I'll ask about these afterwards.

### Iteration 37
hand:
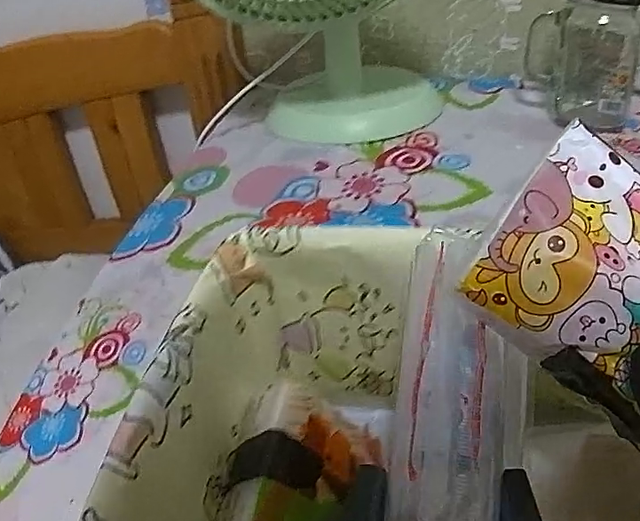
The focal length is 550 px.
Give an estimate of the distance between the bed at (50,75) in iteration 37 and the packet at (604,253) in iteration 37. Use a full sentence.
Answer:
distance from the bed at (50,75) in iteration 37 to the packet at (604,253) in iteration 37 is roughly 0.752 m

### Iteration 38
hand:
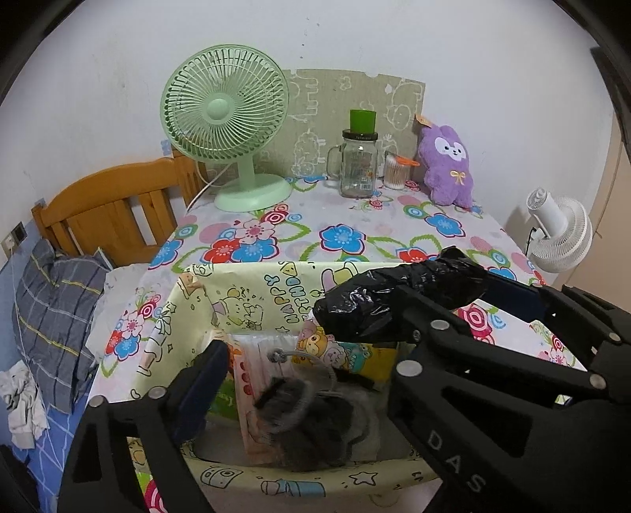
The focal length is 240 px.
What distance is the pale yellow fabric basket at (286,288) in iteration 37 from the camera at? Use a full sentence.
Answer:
The distance between the lens and the pale yellow fabric basket at (286,288) in iteration 37 is 0.205 m.
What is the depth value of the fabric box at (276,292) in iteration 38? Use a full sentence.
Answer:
The fabric box at (276,292) in iteration 38 appears at a camera distance of 0.196 m.
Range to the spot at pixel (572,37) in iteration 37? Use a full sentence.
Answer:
The range from the camera to the spot at pixel (572,37) in iteration 37 is 0.424 m.
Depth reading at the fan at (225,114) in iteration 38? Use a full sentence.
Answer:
The scene depth at the fan at (225,114) in iteration 38 is 0.288 m.
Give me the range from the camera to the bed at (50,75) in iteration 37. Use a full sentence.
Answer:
Looking through the camera, the bed at (50,75) in iteration 37 is about 0.659 m away.
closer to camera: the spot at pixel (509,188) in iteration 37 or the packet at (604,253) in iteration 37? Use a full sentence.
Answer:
Between the spot at pixel (509,188) in iteration 37 and the packet at (604,253) in iteration 37, the one that comes first in depth is the packet at (604,253) in iteration 37.
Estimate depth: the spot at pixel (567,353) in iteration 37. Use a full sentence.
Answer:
From where the picture was taken, the spot at pixel (567,353) in iteration 37 is about 0.109 m away.
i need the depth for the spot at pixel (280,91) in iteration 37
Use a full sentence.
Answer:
Seen from the camera, the spot at pixel (280,91) in iteration 37 lies at a depth of 0.557 m.
